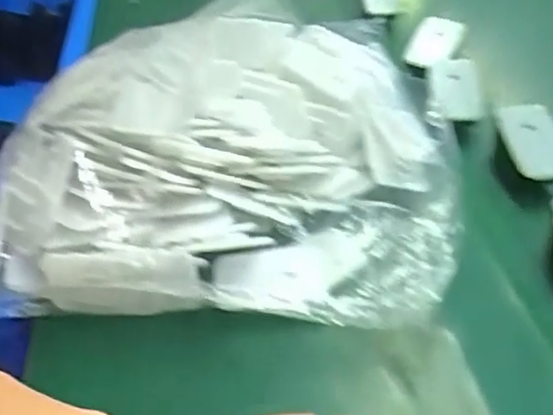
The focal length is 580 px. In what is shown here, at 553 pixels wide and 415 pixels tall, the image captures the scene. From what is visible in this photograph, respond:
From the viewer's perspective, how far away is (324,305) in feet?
1.088

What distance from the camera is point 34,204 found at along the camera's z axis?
0.368m

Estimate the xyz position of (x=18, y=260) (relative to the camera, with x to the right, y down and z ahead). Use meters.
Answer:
(-0.158, 0.033, 0.362)

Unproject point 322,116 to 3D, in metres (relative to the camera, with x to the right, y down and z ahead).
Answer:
(0.036, -0.070, 0.448)

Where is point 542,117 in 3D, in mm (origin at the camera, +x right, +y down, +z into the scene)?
(197, -66, 429)

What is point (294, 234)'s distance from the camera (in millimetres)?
385

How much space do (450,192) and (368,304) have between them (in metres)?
0.119

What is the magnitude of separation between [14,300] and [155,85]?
0.582 ft

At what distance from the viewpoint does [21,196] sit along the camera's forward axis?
0.371 meters

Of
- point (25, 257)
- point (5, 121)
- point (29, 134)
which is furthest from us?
point (5, 121)

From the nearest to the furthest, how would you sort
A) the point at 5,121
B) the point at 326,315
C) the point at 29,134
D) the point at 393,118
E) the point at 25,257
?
the point at 326,315 → the point at 25,257 → the point at 29,134 → the point at 393,118 → the point at 5,121

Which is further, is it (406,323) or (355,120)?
(355,120)

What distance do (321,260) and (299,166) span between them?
7.5cm

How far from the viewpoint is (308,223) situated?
15.26 inches

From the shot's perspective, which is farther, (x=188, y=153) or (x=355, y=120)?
(x=355, y=120)

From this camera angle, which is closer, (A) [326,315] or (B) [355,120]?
(A) [326,315]

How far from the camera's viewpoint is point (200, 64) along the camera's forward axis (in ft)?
1.417

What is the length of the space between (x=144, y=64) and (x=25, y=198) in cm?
13.1

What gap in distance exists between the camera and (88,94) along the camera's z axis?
0.417 m

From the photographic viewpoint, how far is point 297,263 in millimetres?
370

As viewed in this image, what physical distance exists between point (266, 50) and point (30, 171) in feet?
0.724

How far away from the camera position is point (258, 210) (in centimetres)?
40.0

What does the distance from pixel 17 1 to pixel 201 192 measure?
49.6cm
